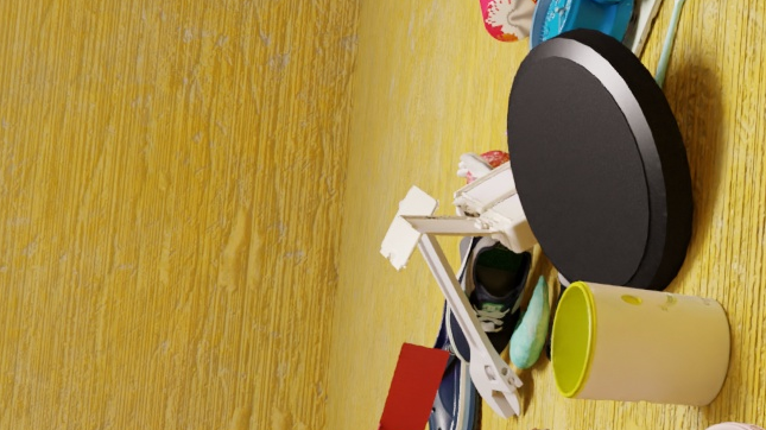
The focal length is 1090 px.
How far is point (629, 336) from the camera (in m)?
0.737
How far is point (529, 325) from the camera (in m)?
1.147
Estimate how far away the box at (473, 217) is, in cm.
106.5
